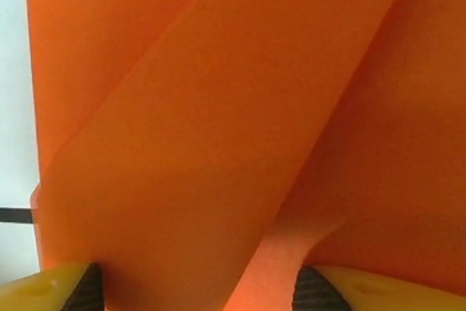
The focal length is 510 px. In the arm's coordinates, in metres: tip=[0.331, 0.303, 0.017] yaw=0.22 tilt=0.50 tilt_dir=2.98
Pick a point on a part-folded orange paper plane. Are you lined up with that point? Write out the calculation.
Part-folded orange paper plane: at (325, 90)
Going straight down, the gripper lands at: (205, 286)
Gap right in the image ≈ 0.020 m
Gap up in the image ≈ 0.040 m
Image right, in the arm's axes = (cos(yaw), sin(yaw)) = (cos(0.22), sin(0.22)) = (0.976, 0.218)
Image up, in the arm's axes = (-sin(yaw), cos(yaw)) = (-0.218, 0.976)
Move = gap right · image right + gap up · image up = 0.020 · (0.976, 0.218) + 0.040 · (-0.218, 0.976) = (0.011, 0.043) m
New position = tip + move = (0.331, 0.303) + (0.011, 0.043) = (0.342, 0.346) m
Distance to move = √(0.011² + 0.043²) = 0.044 m
Lined up (within 0.02 m)? 0.044 ≥ 0.02, so no
